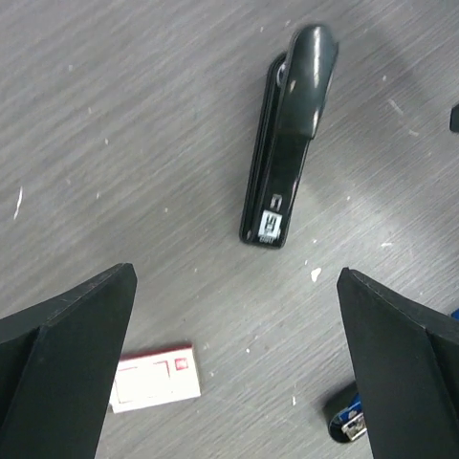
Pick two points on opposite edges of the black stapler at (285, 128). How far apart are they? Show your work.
True size ≈ 14.4 cm
Edges: (256, 244), (312, 25)
Size in the image = √((312 - 256)² + (244 - 25)²) = 226 px
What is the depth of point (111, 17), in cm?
29.0
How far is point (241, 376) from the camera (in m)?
0.30
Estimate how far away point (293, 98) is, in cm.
21.9
